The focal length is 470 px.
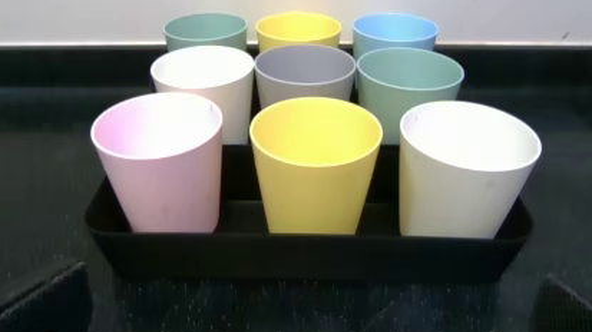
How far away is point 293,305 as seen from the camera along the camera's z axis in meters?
0.28

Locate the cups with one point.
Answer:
(316, 163)

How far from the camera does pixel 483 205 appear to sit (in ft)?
0.86

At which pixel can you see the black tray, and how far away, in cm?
(311, 255), 27.7 cm

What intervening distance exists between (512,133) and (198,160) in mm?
191

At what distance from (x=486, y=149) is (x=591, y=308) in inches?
9.09

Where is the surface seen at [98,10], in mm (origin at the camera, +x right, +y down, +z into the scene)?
(-211, -166, 484)

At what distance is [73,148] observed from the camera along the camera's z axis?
1.377 feet

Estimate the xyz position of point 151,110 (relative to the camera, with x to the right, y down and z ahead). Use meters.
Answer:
(-0.092, -0.035, 0.292)

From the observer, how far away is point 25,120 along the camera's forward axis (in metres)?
0.46

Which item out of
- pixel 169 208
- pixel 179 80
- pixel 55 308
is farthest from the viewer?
pixel 179 80

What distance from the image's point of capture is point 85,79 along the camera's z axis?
516 mm

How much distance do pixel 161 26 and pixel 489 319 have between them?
1.356 feet

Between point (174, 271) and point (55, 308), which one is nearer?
point (55, 308)

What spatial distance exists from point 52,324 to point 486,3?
19.11 inches

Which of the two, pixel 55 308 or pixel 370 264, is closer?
pixel 55 308

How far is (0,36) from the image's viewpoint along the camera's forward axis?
1.638 feet

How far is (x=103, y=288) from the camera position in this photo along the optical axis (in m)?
0.29

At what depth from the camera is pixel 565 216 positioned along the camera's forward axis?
0.34m
